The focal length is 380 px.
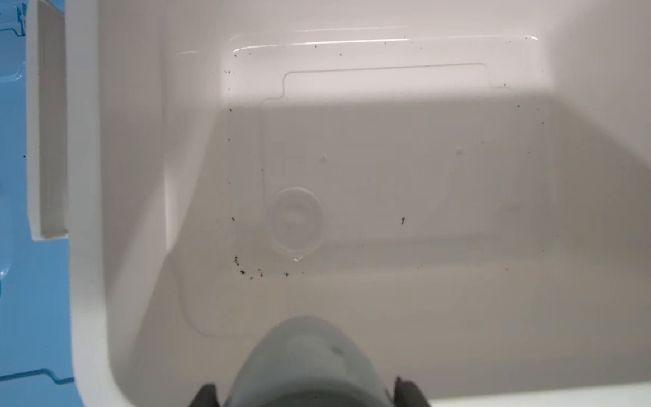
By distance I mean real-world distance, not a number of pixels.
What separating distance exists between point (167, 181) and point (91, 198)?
0.059 m

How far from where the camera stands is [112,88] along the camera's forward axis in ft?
0.466

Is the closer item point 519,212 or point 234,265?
point 234,265

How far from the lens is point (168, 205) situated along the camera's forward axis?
18.8cm

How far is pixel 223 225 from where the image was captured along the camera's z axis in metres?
0.302

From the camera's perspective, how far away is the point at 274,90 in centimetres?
30.6

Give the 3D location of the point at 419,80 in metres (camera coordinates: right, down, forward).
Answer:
(0.077, -0.096, 0.317)

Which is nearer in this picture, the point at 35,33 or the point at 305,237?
the point at 35,33

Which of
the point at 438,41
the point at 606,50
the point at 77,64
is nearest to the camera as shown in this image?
the point at 77,64

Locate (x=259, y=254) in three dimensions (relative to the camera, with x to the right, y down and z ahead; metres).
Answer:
(-0.054, 0.038, 0.304)

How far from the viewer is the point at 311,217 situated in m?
0.308

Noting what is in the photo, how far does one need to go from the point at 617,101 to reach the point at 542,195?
0.085 meters

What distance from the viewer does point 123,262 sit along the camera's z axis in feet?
0.479

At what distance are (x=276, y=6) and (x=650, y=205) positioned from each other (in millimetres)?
275

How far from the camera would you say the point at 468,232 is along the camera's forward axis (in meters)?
0.320

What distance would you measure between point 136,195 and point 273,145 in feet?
0.518

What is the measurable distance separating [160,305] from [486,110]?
285mm

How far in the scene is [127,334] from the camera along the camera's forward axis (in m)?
0.143

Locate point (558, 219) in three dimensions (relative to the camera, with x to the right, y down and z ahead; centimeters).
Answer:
(19.3, 1.2, 32.7)

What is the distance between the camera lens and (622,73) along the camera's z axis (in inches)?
10.27

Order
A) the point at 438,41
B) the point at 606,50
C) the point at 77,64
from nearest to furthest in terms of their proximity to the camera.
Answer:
the point at 77,64 → the point at 606,50 → the point at 438,41

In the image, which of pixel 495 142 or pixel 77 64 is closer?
pixel 77 64

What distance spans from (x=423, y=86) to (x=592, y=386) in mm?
231
